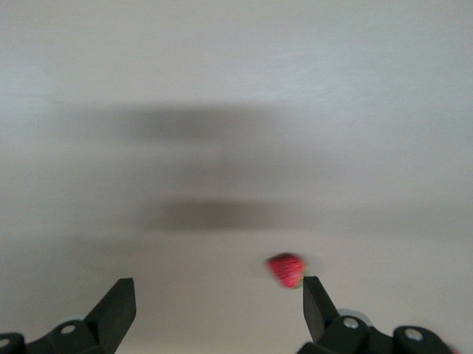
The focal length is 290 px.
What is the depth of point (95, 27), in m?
0.247
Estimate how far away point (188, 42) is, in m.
0.247
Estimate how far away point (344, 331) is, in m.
0.100
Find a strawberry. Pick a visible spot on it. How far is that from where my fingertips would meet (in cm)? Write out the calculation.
Where the fingertips would meet: pixel (219, 282), depth ≈ 16.4 cm
Strawberry: pixel (288, 267), depth ≈ 28.2 cm
Ahead = object depth − fingertip depth = 28.2 − 16.4 = 11.8 cm
Right of the fingertips ≈ 6.0 cm
Down from the fingertips ≈ 2.9 cm
Total distance = √(ahead² + right² + down²) = √(11.8² + 6.0² + 2.9²) = 13.6 cm
